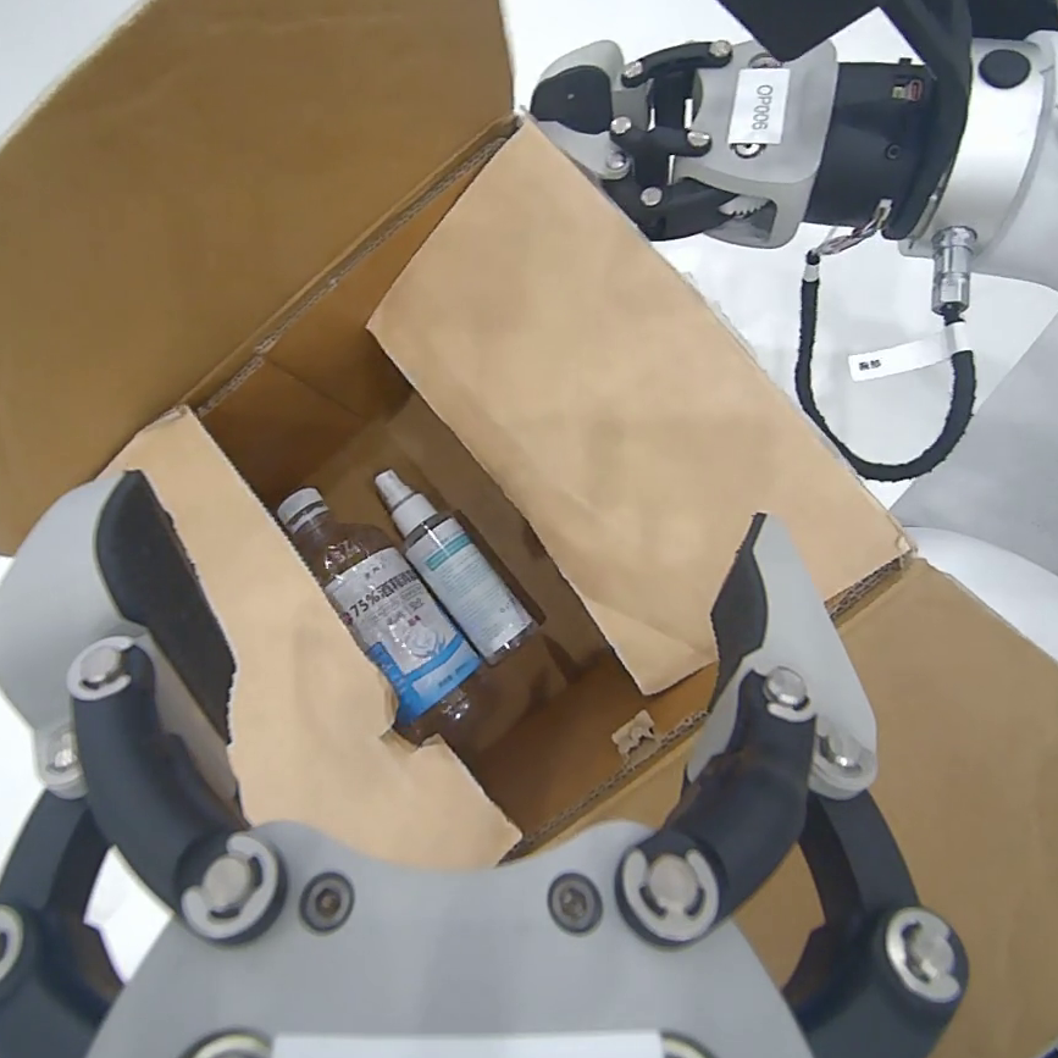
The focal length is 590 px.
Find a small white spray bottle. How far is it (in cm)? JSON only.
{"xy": [455, 575], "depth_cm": 36.2}
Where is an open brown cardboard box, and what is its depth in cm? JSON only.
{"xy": [614, 366], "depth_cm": 24.5}
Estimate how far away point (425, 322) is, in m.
0.281
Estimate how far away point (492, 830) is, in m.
0.215
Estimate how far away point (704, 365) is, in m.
0.230
